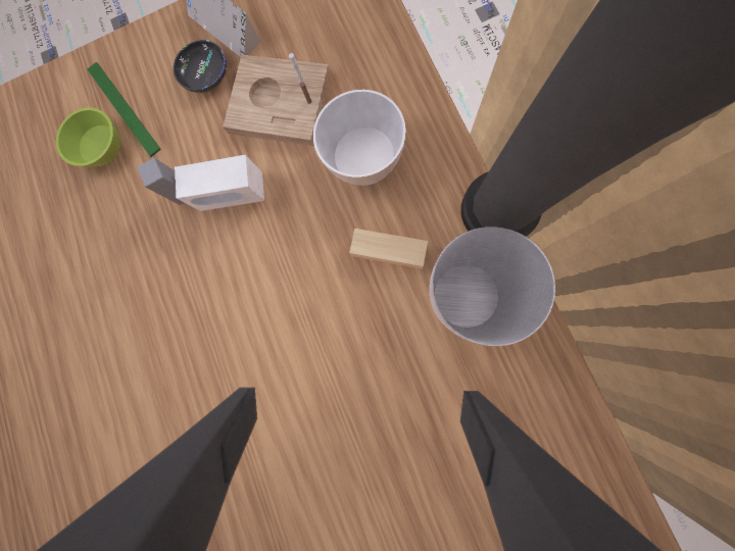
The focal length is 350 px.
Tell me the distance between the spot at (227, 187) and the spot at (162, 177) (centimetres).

7.3

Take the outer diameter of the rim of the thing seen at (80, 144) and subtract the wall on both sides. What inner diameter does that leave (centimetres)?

7.5

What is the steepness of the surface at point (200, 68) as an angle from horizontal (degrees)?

0

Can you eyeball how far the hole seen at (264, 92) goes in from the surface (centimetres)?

1.1

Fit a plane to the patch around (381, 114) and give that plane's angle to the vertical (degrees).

14

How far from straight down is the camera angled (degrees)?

9

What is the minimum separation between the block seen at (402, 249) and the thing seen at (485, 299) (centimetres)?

1.9

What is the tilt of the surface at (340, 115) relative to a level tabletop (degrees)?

78

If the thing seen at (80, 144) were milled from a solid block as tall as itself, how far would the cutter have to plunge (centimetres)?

2.2

